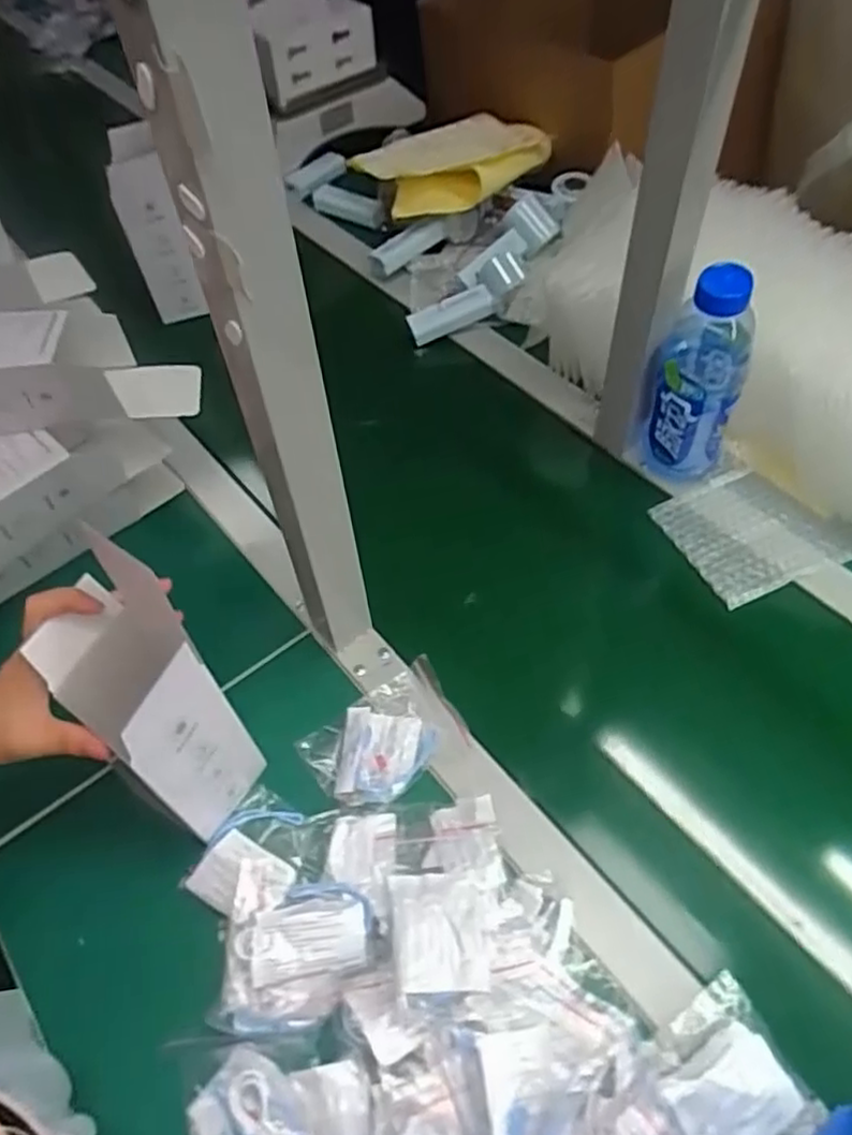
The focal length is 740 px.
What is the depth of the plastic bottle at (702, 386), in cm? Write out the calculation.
Endpoints: (734, 262), (663, 479)
True size ≈ 19.6 cm
Size in pixels = √((734 − 663)² + (479 − 262)²) = 228 px
Distance from the camera = focal length × true size ÷ size in pixels = 740 × 19.6 ÷ 228 = 63.6 cm
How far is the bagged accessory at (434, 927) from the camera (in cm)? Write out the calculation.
Endpoints: (439, 874), (439, 994)
True size ≈ 7.3 cm
Size in pixels = 994 − 874 = 120 px
Distance from the camera = focal length × true size ÷ size in pixels = 740 × 7.3 ÷ 120 = 45.0 cm
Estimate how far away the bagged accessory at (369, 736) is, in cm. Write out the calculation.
Endpoints: (322, 788), (448, 699)
True size ≈ 11.8 cm
Size in pixels = √((448 − 322)² + (788 − 699)²) = 154 px
Distance from the camera = focal length × true size ÷ size in pixels = 740 × 11.8 ÷ 154 = 56.7 cm
